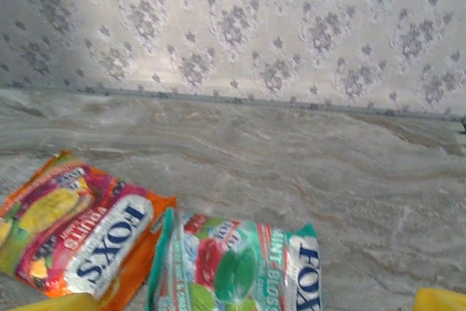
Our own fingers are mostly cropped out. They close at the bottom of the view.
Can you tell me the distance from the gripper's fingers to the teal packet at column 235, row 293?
14.9 cm

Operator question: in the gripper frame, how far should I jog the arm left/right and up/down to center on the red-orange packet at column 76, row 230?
15.2 cm left, 8.0 cm down

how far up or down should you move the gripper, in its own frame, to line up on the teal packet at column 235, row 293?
10.1 cm down

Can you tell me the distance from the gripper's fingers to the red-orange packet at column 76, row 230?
23.7 cm

